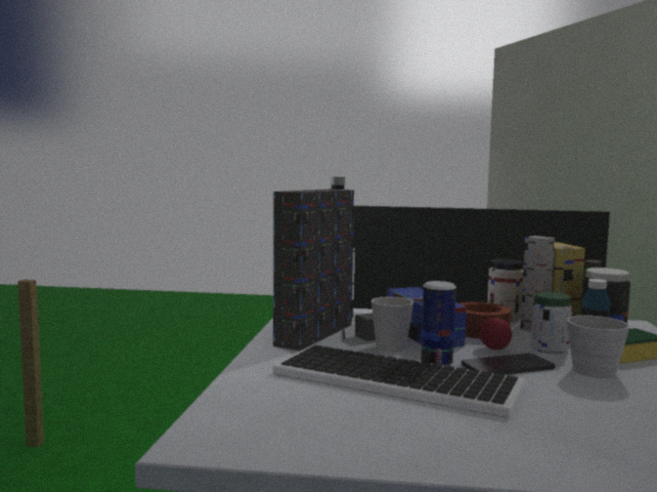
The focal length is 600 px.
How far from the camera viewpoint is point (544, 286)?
3.832 ft

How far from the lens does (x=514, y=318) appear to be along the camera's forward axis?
1.261 meters

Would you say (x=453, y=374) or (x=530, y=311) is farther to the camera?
(x=530, y=311)

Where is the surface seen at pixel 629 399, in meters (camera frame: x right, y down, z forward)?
(0.424, 0.217, 0.840)

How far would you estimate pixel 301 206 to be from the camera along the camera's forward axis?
1.019 meters

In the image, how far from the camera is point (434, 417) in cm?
77.3

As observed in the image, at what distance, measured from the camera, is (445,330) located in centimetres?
95.7

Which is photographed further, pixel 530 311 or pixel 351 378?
pixel 530 311

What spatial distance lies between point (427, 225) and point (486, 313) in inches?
21.81

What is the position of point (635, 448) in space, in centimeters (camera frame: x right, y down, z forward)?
(35.5, 23.5, 69.0)

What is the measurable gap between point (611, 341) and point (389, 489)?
1.587 ft

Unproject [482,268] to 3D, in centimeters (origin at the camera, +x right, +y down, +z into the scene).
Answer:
(42.5, 6.3, 165.3)

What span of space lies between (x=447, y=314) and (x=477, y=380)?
5.00 inches

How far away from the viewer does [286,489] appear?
62.8 cm

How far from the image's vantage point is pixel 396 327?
103.8 centimetres

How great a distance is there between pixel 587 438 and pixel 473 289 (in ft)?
3.150

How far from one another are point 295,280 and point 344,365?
186 millimetres

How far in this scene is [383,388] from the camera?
33.33 inches

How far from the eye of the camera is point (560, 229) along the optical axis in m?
1.612

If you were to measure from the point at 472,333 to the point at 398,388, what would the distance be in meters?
0.353
